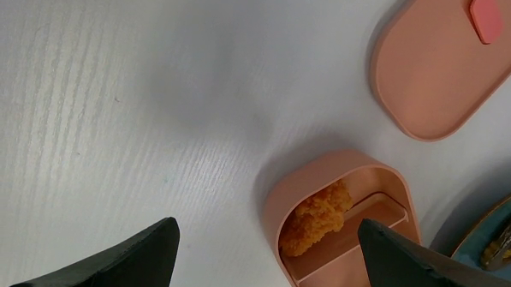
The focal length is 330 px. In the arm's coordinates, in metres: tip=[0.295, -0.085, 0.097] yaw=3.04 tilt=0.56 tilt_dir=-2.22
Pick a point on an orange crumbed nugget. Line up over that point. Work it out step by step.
Orange crumbed nugget: pixel (318, 216)
Spot straight below the gripper: (232, 165)
Gap right in the image: about 0.049 m
Gap up in the image: about -0.027 m
Image right, in the arm's axes = (cos(yaw), sin(yaw)) = (cos(3.04), sin(3.04)) = (-0.995, 0.101)
Image up, in the arm's axes = (-sin(yaw), cos(yaw)) = (-0.101, -0.995)
Move = gap right * image right + gap up * image up = 0.049 * (-0.995, 0.101) + (-0.027) * (-0.101, -0.995) = (-0.046, 0.032) m
Target = tip + move = (0.295, -0.085) + (-0.046, 0.032) = (0.249, -0.053) m
Length of the move = sqrt((-0.046)^2 + 0.032^2) = 0.056 m
Already lined up (within 0.02 m)? 0.056 >= 0.02, so no
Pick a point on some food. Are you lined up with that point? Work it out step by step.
Food: pixel (507, 248)
Spot straight below the gripper: (232, 165)
Gap right in the image: about 0.270 m
Gap up in the image: about -0.107 m
Image right, in the arm's axes = (cos(yaw), sin(yaw)) = (cos(3.04), sin(3.04)) = (-0.995, 0.101)
Image up, in the arm's axes = (-sin(yaw), cos(yaw)) = (-0.101, -0.995)
Move = gap right * image right + gap up * image up = 0.270 * (-0.995, 0.101) + (-0.107) * (-0.101, -0.995) = (-0.258, 0.134) m
Target = tip + move = (0.295, -0.085) + (-0.258, 0.134) = (0.037, 0.049) m
Length of the move = sqrt((-0.258)^2 + 0.134^2) = 0.291 m
Lined up (within 0.02 m)? 0.291 >= 0.02, so no
